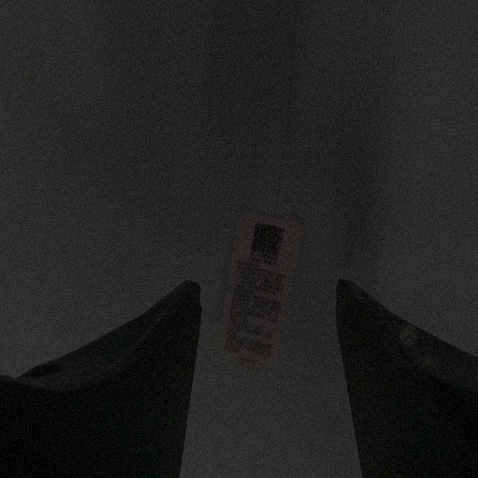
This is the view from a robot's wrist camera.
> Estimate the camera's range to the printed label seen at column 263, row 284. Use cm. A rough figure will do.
Close to 16 centimetres.
